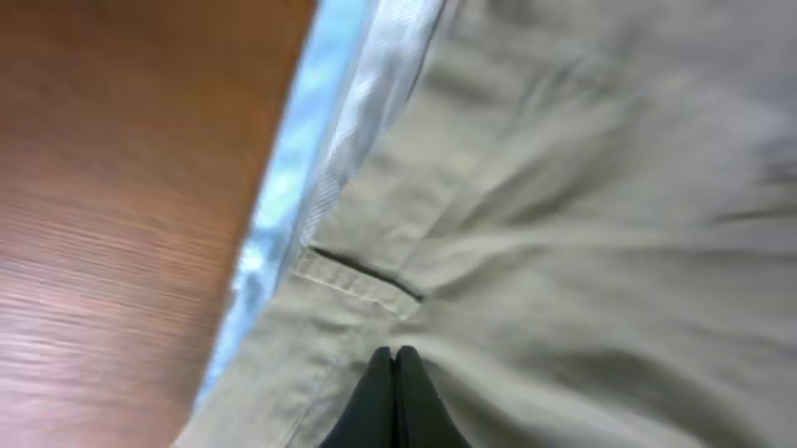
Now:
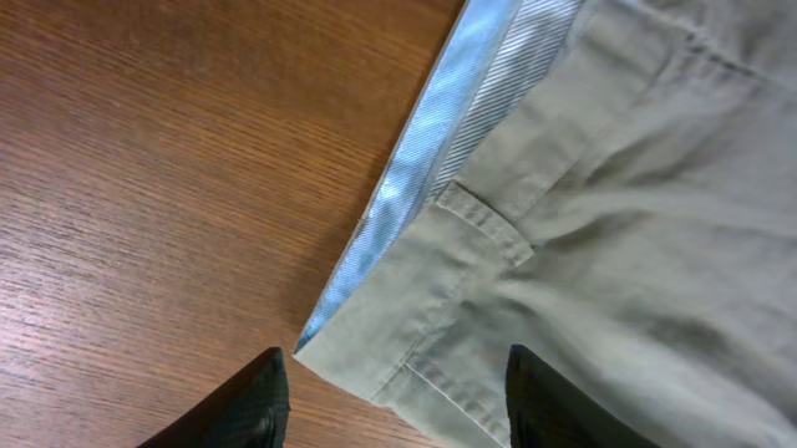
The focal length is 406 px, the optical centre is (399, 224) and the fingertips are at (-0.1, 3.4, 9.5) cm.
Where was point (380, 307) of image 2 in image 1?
[253, 386]
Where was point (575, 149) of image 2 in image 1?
[447, 192]
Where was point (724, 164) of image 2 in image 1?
[617, 189]
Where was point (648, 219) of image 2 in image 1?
[538, 256]
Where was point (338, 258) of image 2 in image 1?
[213, 333]
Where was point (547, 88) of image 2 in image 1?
[398, 135]
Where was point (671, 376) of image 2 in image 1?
[589, 413]
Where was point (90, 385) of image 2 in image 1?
out of view
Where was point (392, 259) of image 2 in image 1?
[258, 336]
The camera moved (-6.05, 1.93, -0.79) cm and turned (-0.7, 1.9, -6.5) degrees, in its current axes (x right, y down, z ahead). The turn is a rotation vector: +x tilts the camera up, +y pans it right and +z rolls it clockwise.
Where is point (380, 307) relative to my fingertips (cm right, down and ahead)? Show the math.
Match in image 1: (253, 386)
Lens distortion: small
With the camera's turn undone = (253, 386) rotated by (0.7, -1.9, 6.5) degrees = (221, 364)
Disparity in x = 221 − 380 = -159 px
Pixels from centre = 221 − 399 = -178 px
Depth = (focal length × move right − pixels from centre × move ahead) ÷ disparity = (406 × (-6.05) − (-178) × (-0.79)) ÷ (-159) = (-2456.3 − 140.62) ÷ (-159) = -2596.92 ÷ (-159) = 16.3 cm
Right of the camera = (x − centre x) × depth ÷ focal length = (380 − 399) × 16.3 ÷ 406 = -0.8 cm
Down from the camera = (y − centre y) × depth ÷ focal length = (307 − 224) × 16.3 ÷ 406 = 3.3 cm
Offset = (right, down, depth) − fingertips = (-0.8, 3.3, 16.3) − (-0.1, 3.4, 9.5) = (-0.7, -0.1, 6.8) cm
Between the fingers? no
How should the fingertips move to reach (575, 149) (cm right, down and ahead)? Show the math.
Match in image 1: (447, 192)
Lens distortion: small
With the camera's turn undone = (447, 192) rotated by (0.7, -1.9, 6.5) degrees = (437, 192)
Disparity in x = 437 − 575 = -138 px
Pixels from centre = 437 − 399 = 38 px
Depth = (focal length × move right − pixels from centre × move ahead) ÷ disparity = (406 × (-6.05) − 38 × (-0.79)) ÷ (-138) = (-2456.3 − (-30.02)) ÷ (-138) = -2426.28 ÷ (-138) = 17.6 cm
Right of the camera = (x − centre x) × depth ÷ focal length = (575 − 399) × 17.6 ÷ 406 = 7.6 cm
Down from the camera = (y − centre y) × depth ÷ focal length = (149 − 224) × 17.6 ÷ 406 = -3.3 cm
Offset = (right, down, depth) − fingertips = (7.6, -3.3, 17.6) − (-0.1, 3.4, 9.5) = (7.7, -6.7, 8.1) cm
Between the fingers? no
